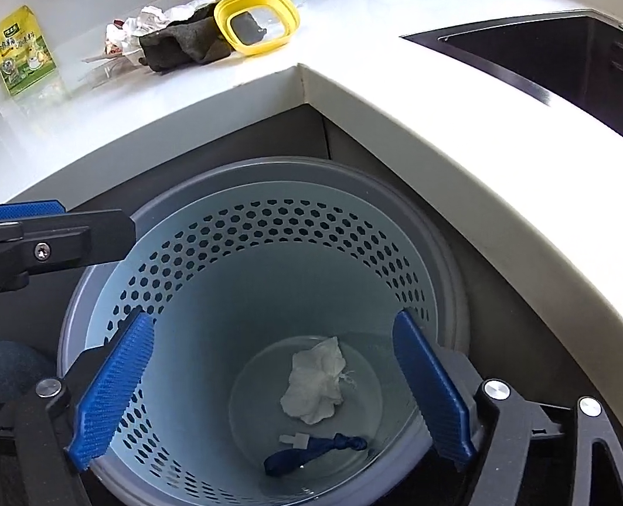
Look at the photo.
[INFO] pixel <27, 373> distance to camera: 11.1in
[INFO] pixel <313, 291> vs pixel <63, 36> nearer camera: pixel <313, 291>
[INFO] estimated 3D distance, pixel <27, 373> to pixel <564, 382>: 18.1in
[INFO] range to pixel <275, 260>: 14.0in
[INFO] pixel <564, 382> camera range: 5.6in
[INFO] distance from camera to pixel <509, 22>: 11.0in
